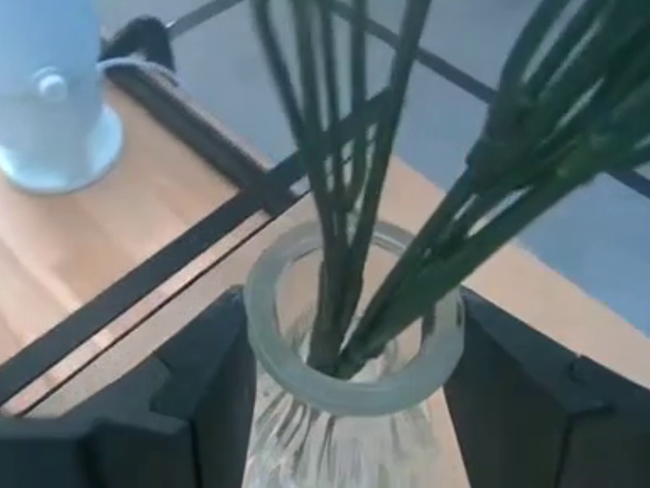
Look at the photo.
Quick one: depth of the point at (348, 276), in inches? 3.8 inches
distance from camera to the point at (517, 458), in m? 0.071 meters
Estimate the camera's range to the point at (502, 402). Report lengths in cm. 7.5 centimeters
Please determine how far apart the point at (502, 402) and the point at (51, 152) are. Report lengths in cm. 38.5 centimeters
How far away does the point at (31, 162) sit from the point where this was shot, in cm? 38.5 centimeters
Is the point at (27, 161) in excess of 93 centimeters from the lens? No
